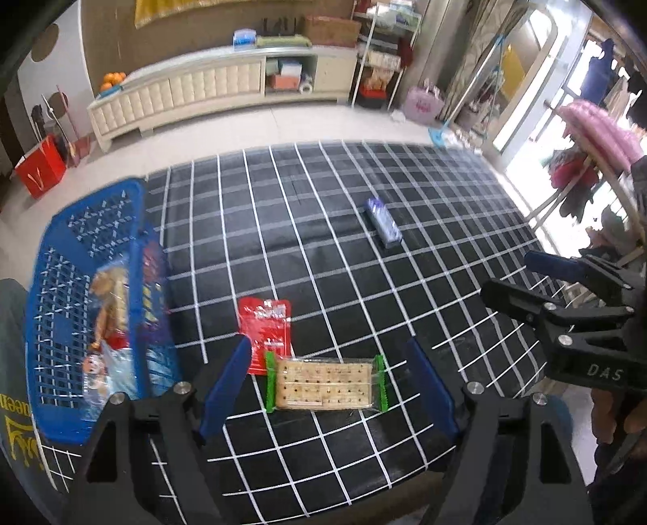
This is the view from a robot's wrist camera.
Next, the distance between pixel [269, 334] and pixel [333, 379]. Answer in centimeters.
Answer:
8.8 cm or so.
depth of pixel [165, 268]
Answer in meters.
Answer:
The depth is 0.285 m.
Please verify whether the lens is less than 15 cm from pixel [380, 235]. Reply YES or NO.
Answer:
NO
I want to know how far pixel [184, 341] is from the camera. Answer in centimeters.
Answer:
Close to 25.5 cm.
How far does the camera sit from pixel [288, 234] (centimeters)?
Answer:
Approximately 34.8 cm.
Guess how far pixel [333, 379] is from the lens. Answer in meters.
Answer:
0.253 m, roughly.
